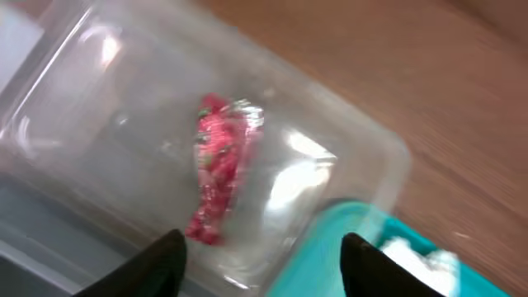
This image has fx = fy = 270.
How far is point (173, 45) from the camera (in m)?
0.26
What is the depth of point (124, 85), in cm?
25.8
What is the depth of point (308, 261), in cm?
26.6
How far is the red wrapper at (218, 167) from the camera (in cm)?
26.2
